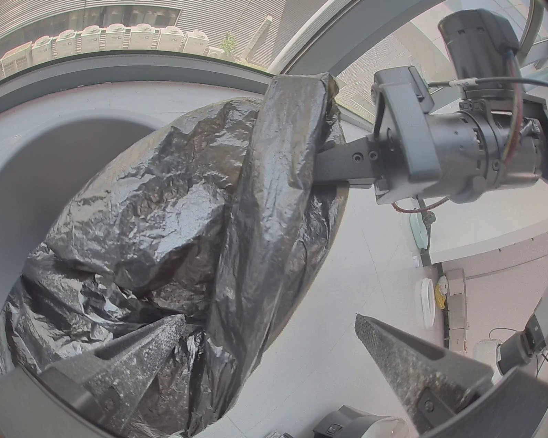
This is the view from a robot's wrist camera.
[INFO] sensor-to-surface at (x=333, y=253) distance: 0.594 m
[INFO] the surface at (x=373, y=223) depth estimate: 0.890 m
[INFO] straight-line distance the surface at (x=322, y=331) to the surface at (x=257, y=85): 0.869 m
[INFO] less depth (the surface at (x=257, y=85) vs the surface at (x=289, y=354)): the surface at (x=289, y=354)
